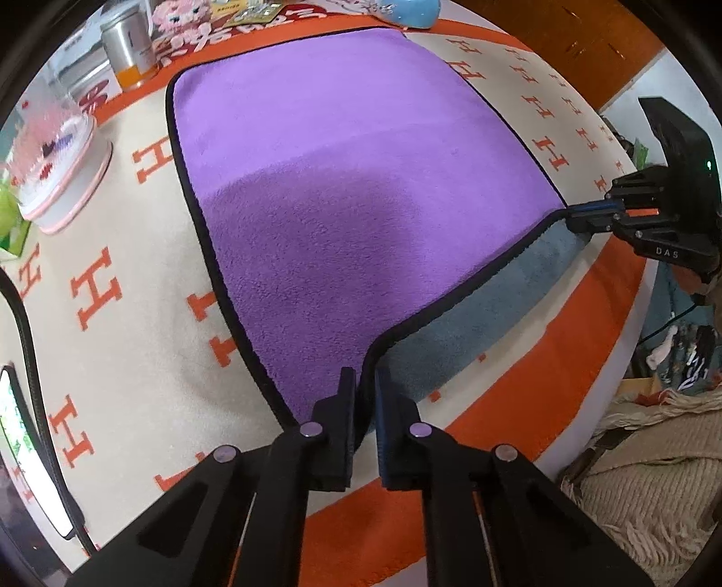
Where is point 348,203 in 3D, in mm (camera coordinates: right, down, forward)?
(-7, -61, 158)

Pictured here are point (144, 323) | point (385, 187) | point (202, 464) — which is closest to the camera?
point (202, 464)

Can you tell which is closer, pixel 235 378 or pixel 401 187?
pixel 235 378

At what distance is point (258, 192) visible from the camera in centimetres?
15.0

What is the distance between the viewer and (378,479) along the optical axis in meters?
0.13

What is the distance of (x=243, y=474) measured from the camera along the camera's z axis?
0.06 meters

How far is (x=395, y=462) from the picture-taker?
0.227 ft

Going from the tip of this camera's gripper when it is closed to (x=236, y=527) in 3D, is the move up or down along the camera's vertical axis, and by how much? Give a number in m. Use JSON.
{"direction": "down", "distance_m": 0.022}

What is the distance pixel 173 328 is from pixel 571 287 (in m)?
0.29

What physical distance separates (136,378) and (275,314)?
98mm

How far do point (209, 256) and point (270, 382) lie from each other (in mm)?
78

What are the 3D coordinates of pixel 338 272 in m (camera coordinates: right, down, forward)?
(-0.011, -0.018, 0.149)

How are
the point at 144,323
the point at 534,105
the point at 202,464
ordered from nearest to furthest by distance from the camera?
the point at 202,464 → the point at 144,323 → the point at 534,105

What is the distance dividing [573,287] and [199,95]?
1.189 feet

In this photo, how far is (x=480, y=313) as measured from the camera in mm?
153

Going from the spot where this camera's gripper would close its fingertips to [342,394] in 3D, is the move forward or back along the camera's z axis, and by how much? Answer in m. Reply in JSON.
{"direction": "back", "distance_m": 0.031}

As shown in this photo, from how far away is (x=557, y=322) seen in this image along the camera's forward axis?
17.5 cm

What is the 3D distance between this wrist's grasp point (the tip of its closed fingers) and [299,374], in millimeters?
30

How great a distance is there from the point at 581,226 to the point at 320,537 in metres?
0.30

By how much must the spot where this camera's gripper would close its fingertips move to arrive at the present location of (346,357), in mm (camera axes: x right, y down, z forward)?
(-6, -9, 10)

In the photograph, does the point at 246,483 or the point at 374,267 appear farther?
the point at 374,267

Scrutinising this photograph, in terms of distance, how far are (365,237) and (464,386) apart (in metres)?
0.10

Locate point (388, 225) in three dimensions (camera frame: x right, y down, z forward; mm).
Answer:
(17, -48, 160)

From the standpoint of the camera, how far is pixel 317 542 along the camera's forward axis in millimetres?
119

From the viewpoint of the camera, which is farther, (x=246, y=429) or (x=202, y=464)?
(x=246, y=429)

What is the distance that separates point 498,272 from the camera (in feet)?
0.52

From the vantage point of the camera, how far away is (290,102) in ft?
0.55
